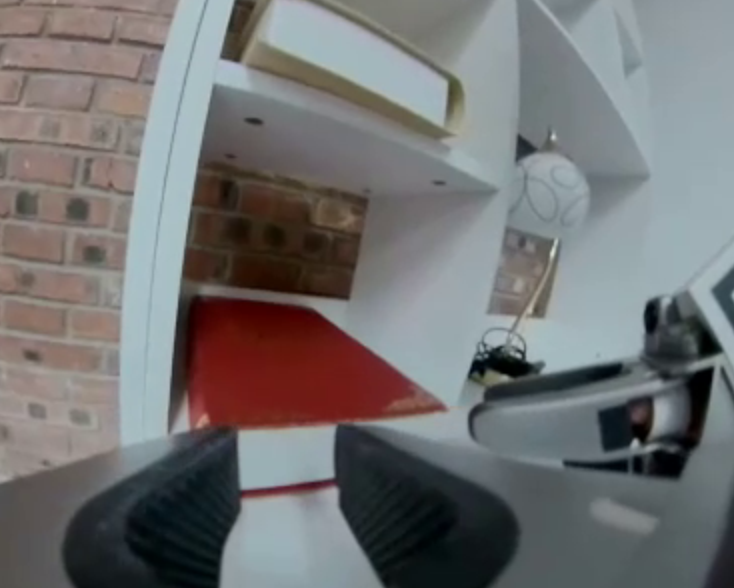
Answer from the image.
(1) Say the depth of pixel <265, 305>. No need to be exact. Tell me briefly.
Solution: Along the camera's viewing axis, pixel <265, 305> is 39cm out.
(2) is pixel <157, 299> closer than 9cm to the camera
Solution: No
(3) Camera-to-pixel <389, 277> range? No need to be exact. Tell me briefly.
Solution: The image puts pixel <389, 277> at a depth of 41cm.
(4) What is the Euclidean distance between pixel <387, 11> and pixel <389, 277>? No need to be exact. Answer in a sentence.
Solution: The direct distance between pixel <387, 11> and pixel <389, 277> works out to 36cm.
(5) Need depth of pixel <165, 341> from the camera. No need to be exact. Tell me briefly.
Solution: The camera is separated from pixel <165, 341> by 15cm.
(6) In terms of depth, which comes first from the camera: pixel <387, 11> or pixel <357, 379>? Answer in a sentence.
Solution: Between pixel <387, 11> and pixel <357, 379>, the one more in the foreground is pixel <357, 379>.
